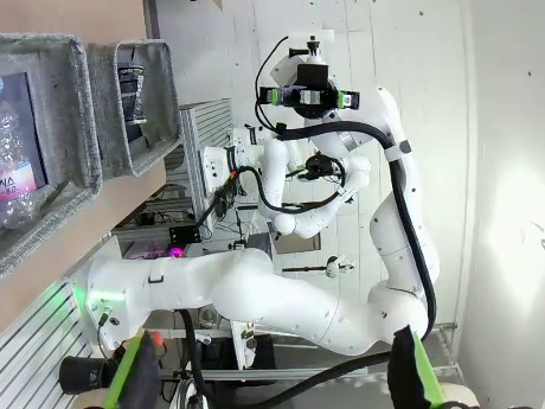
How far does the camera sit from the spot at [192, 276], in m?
That's 0.860 metres.

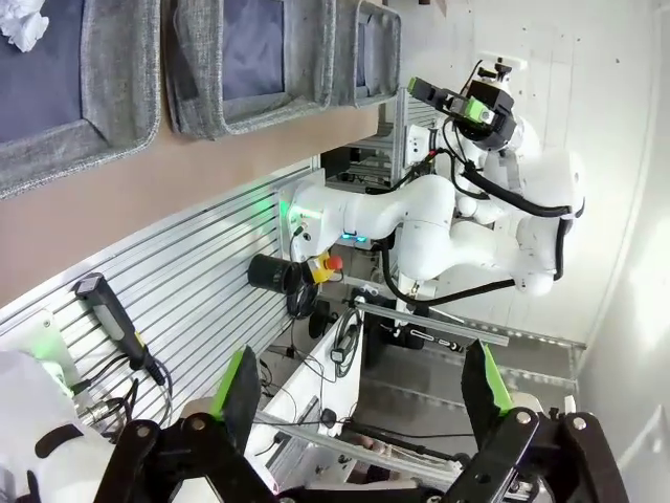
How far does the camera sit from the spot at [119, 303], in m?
That's 0.512 metres.

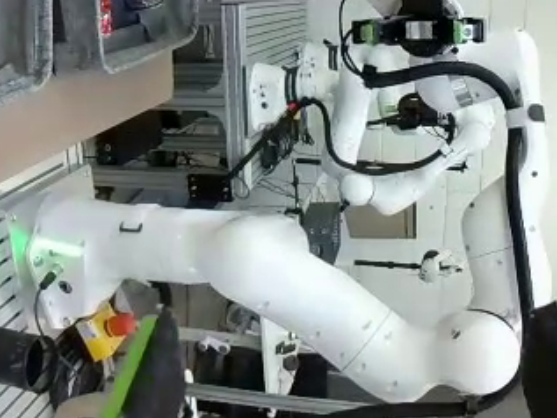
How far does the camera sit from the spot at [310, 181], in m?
That's 2.751 metres.

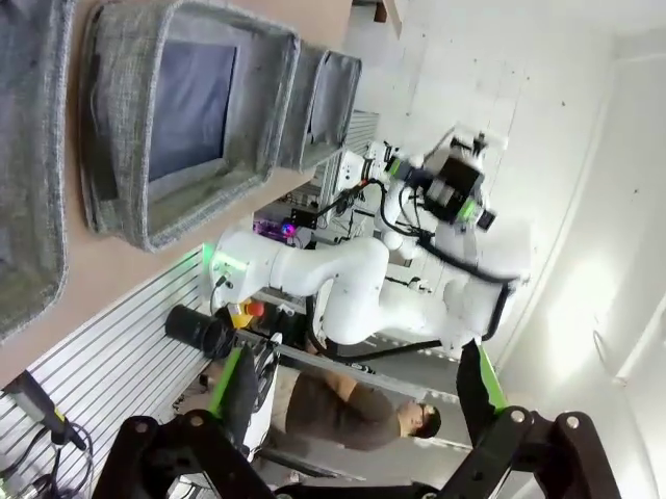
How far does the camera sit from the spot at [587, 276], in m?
That's 2.613 metres.

